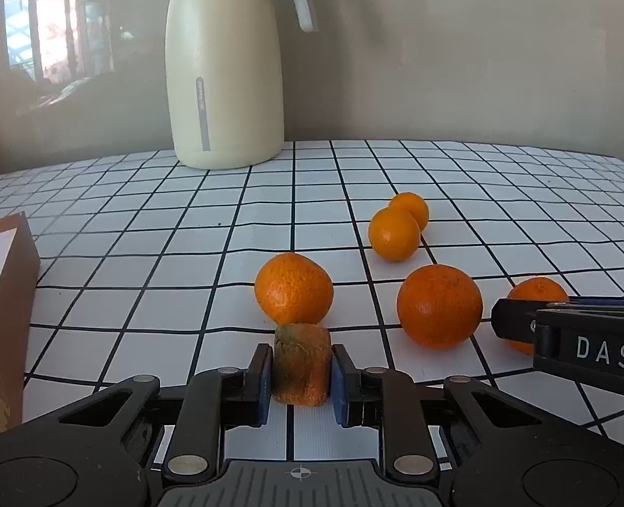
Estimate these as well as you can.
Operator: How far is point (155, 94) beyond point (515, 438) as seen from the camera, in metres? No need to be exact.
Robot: Estimated 0.43 metres.
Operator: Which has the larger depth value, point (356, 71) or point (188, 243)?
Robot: Farther: point (356, 71)
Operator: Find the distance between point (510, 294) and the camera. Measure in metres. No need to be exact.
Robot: Roughly 0.18 metres from the viewpoint.
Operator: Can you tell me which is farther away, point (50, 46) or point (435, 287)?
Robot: Point (50, 46) is deeper.
